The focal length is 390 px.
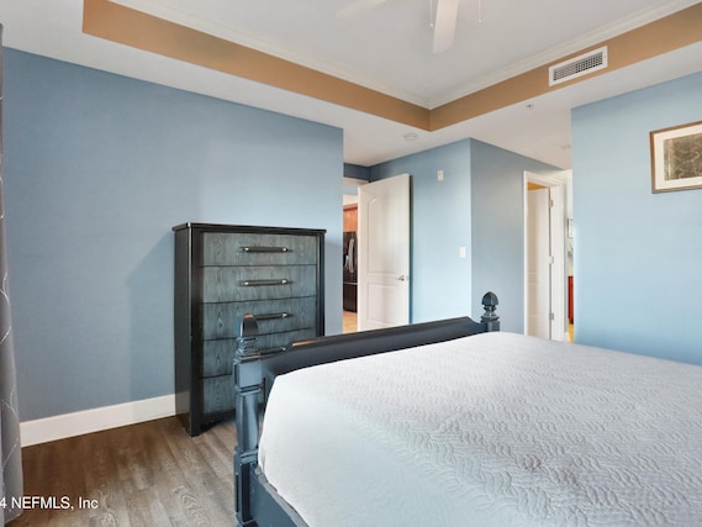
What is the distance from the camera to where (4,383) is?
1.52m

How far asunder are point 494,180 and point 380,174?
144 cm

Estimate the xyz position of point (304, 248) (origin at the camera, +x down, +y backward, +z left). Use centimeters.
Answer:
(-10, -274, 33)

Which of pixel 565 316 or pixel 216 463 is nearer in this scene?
pixel 216 463

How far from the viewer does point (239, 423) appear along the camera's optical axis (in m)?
1.32

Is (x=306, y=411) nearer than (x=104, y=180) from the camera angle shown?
Yes

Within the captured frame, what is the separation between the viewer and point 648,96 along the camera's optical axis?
2661mm

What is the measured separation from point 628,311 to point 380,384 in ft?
8.18

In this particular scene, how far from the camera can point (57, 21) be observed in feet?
6.45

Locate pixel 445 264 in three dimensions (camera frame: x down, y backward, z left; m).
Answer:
(0.01, -3.98, -0.98)

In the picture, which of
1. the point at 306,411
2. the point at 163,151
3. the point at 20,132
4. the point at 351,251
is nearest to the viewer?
the point at 306,411

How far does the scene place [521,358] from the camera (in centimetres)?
149

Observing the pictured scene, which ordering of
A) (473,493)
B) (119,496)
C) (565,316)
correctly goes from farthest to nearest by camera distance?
1. (565,316)
2. (119,496)
3. (473,493)

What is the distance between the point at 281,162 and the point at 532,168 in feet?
9.97

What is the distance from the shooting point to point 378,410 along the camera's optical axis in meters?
0.98

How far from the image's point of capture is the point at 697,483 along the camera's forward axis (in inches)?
25.8

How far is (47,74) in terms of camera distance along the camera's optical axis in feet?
7.54

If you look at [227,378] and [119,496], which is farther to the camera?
[227,378]

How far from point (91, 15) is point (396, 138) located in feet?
8.36

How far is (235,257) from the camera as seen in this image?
2456mm

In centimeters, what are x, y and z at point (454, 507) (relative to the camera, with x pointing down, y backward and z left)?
(44, -69, -19)

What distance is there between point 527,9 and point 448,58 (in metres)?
0.64

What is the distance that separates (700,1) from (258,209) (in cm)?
298
